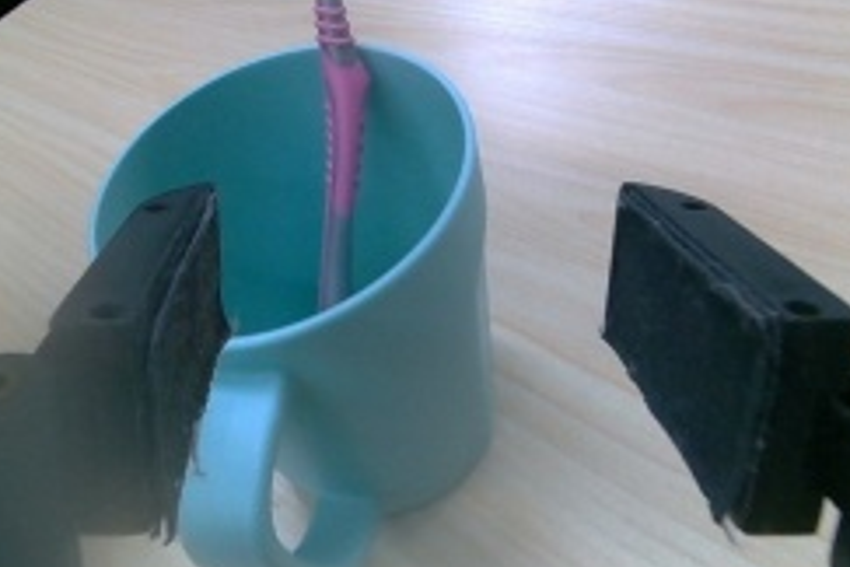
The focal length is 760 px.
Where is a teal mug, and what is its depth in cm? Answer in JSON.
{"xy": [351, 386], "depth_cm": 14.6}
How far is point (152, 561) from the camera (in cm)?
21.4
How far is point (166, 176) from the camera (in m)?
0.192
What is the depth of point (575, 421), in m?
0.209
